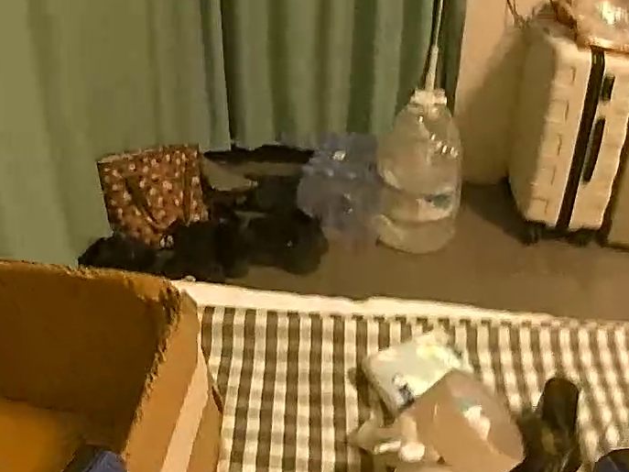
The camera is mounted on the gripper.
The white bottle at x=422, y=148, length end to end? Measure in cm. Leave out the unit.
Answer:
47
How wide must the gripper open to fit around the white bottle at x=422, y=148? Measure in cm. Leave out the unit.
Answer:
23
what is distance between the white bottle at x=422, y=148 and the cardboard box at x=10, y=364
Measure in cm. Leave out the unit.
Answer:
126
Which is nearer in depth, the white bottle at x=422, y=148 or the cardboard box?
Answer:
cardboard box
